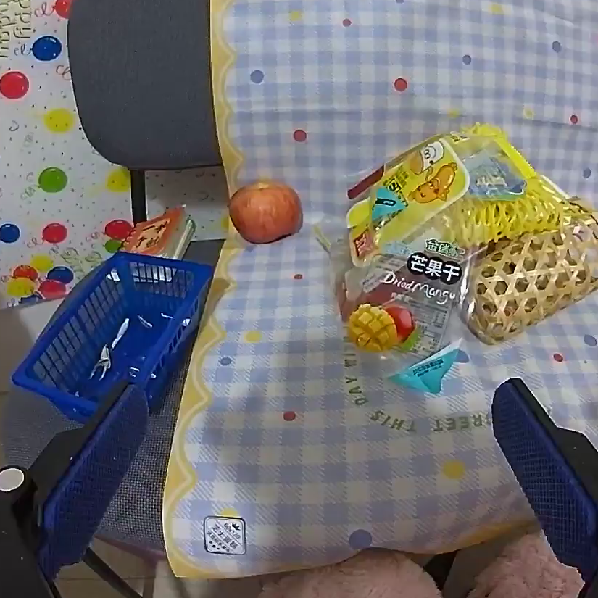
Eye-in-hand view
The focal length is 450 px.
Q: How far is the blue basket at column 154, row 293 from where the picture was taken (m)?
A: Estimated at 0.410 m.
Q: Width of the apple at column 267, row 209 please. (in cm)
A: roughly 8.2 cm
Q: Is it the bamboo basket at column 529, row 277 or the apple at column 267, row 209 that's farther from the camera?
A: That's the apple.
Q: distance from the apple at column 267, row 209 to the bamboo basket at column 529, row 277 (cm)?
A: Somewhere around 28.7 cm.
